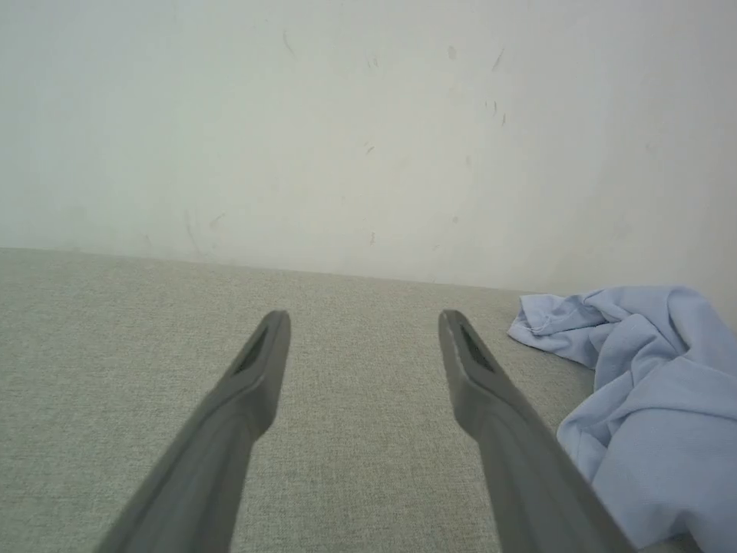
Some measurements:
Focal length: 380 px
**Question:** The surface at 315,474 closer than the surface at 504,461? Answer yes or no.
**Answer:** No.

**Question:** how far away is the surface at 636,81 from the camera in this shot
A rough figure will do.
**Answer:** It's 20 inches away.

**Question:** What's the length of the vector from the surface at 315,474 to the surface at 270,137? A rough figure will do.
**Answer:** Somewhere around 17 inches.

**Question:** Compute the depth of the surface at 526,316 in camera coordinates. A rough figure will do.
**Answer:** I'd estimate 15 inches.

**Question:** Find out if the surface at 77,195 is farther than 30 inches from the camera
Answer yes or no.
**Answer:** No.

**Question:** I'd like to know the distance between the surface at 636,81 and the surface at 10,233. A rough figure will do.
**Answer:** I'd say 35 inches.

